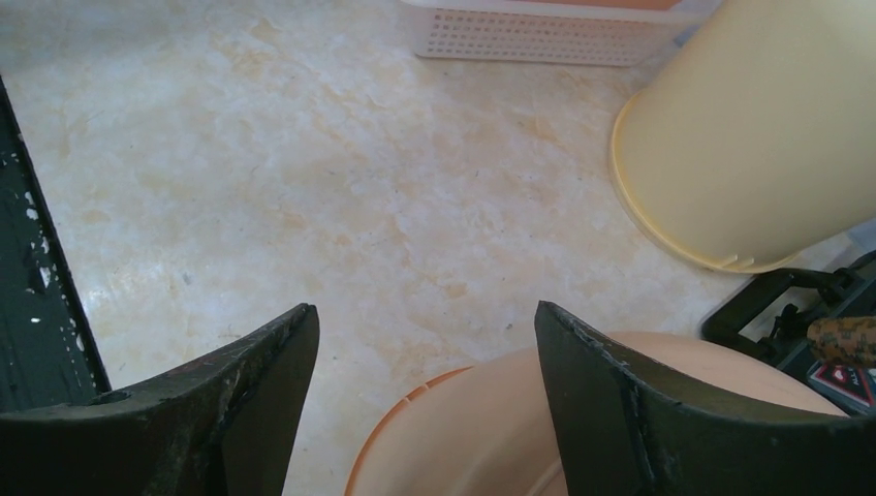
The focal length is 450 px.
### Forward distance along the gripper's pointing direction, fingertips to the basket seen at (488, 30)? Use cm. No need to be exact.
That'd be 39 centimetres.

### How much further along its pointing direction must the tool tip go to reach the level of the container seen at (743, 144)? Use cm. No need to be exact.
About 20 centimetres, forward only.

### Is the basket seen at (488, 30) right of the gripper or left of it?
Right, no doubt.

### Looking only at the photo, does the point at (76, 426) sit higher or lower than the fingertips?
In the photo, the point at (76, 426) appears lower than the fingertips.

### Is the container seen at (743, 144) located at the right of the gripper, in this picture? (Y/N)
Y

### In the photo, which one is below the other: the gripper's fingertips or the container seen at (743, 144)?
In the photo, the gripper's fingertips are below the container seen at (743, 144).

